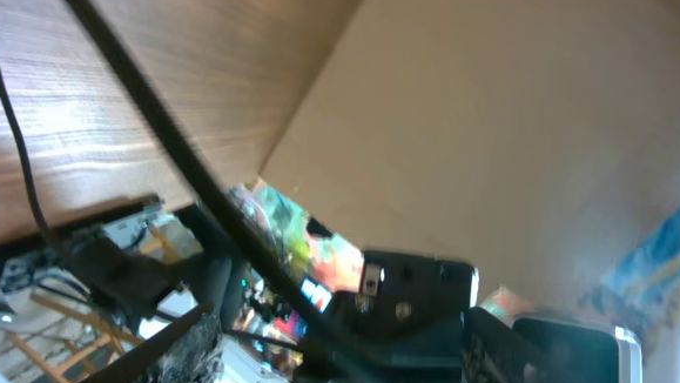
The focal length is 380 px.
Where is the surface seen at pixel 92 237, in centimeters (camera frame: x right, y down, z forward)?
(-32.3, 6.0, 50.1)

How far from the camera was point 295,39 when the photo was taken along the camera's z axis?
68.7cm

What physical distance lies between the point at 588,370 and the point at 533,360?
0.10m

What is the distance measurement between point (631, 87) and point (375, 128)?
19.95 inches

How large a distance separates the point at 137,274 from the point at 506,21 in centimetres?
77.9

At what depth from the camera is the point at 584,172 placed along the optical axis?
76.8cm

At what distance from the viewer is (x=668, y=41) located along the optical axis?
670 mm

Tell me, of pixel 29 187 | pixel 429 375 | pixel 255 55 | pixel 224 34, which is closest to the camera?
pixel 429 375

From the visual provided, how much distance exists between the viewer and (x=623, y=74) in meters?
0.70

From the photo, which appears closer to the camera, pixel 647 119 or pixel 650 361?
pixel 647 119

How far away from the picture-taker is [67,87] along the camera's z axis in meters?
0.37

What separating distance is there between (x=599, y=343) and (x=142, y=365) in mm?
160

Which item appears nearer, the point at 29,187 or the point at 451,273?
the point at 451,273

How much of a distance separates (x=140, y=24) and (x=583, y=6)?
750 mm

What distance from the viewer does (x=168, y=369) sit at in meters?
0.07

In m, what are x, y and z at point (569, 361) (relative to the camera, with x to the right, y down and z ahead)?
(0.088, 0.066, 0.145)

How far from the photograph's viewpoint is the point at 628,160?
0.74m

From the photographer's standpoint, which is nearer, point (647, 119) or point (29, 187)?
point (29, 187)

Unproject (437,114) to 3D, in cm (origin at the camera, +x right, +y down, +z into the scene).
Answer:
(21.3, -16.8, 82.7)

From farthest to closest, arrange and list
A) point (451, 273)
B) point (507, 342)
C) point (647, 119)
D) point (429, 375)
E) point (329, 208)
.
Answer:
point (329, 208), point (647, 119), point (451, 273), point (429, 375), point (507, 342)

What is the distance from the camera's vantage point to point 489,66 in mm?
773

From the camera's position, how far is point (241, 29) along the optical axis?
535 mm

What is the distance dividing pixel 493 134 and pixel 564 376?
81.1 centimetres
